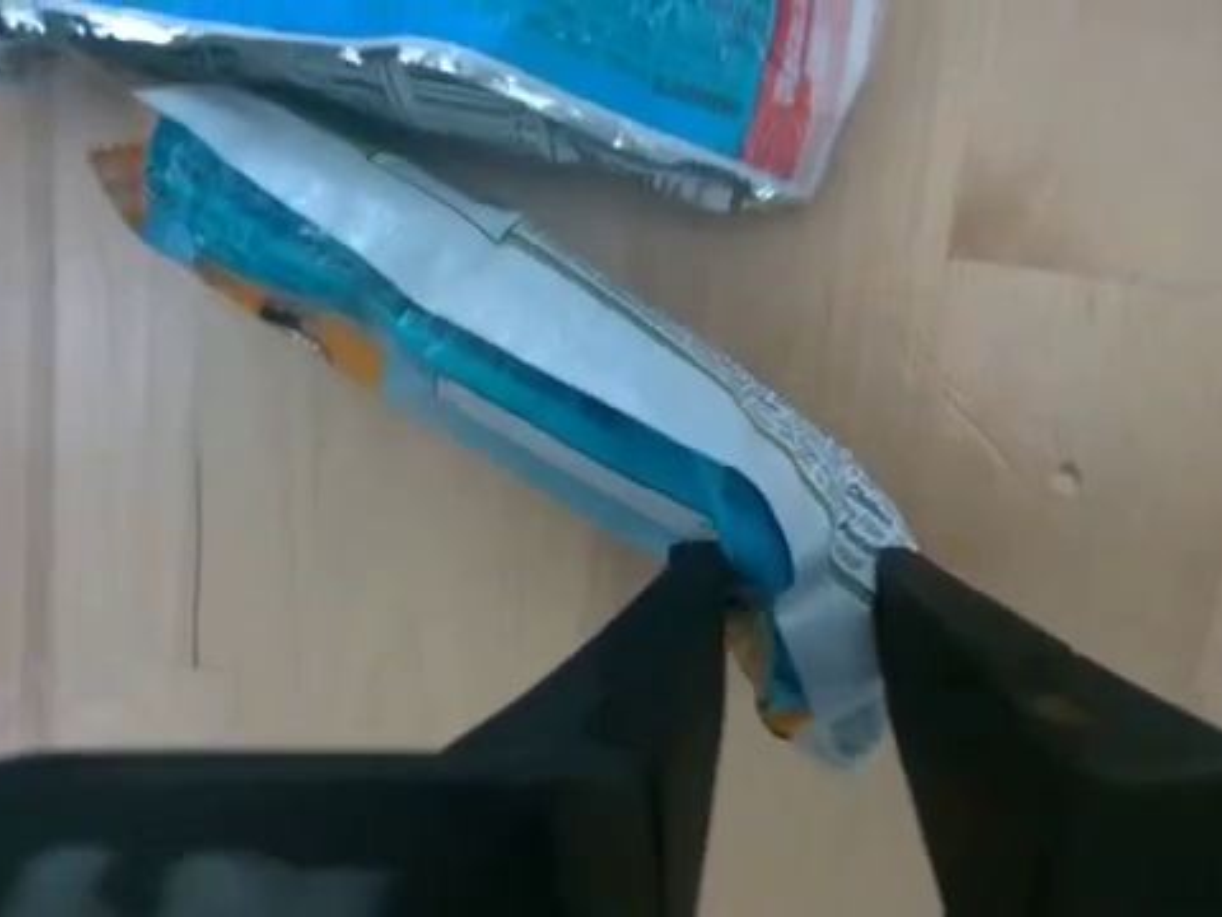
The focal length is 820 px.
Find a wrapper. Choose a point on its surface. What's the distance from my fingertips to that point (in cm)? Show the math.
Where the fingertips would meet: at (813, 596), depth ≈ 10.9 cm
Wrapper: at (423, 289), depth ≈ 9.9 cm
Ahead = object depth − fingertip depth = 9.9 − 10.9 = -1.0 cm
Right of the fingertips ≈ -4.8 cm
Down from the fingertips ≈ -3.9 cm
Distance = √(ahead² + right² + down²) = √((-1.0)² + (-4.8)² + (-3.9)²) = 6.3 cm
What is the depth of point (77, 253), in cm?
13.4
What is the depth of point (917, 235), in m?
0.121
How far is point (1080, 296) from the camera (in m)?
0.120
